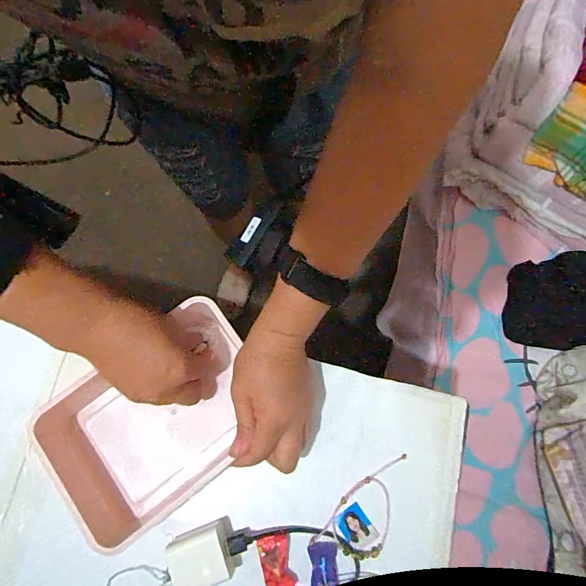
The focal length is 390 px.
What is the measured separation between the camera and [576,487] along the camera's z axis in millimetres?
536

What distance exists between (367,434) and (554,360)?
496mm

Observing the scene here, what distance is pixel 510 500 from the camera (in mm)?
628

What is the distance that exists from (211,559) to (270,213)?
12.03 inches

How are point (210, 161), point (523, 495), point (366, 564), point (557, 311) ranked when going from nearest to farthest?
point (210, 161) → point (366, 564) → point (523, 495) → point (557, 311)

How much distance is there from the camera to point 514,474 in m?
0.637

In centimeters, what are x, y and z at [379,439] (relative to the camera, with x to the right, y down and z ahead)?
(8.7, 14.8, 39.1)

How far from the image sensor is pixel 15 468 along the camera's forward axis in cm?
38.8

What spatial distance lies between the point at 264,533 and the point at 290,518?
0.092ft

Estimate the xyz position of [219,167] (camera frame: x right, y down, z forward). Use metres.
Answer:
(-0.061, -0.104, 0.321)

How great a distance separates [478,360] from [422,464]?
0.398 m

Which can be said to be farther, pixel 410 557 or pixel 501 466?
pixel 501 466

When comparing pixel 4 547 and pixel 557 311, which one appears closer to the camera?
pixel 4 547

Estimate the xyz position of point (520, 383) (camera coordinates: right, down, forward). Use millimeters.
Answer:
(407, 162, 690)

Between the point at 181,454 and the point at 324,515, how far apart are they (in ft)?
0.501

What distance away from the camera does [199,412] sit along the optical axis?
40.4 centimetres

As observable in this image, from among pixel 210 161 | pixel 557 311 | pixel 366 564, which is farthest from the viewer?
pixel 557 311

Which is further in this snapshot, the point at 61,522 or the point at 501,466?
the point at 501,466

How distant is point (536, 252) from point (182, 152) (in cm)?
70.1

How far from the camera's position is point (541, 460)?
62.5cm

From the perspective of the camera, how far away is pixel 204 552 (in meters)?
0.342

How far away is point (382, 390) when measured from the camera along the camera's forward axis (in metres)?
0.405

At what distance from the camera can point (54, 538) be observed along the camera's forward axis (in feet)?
1.218
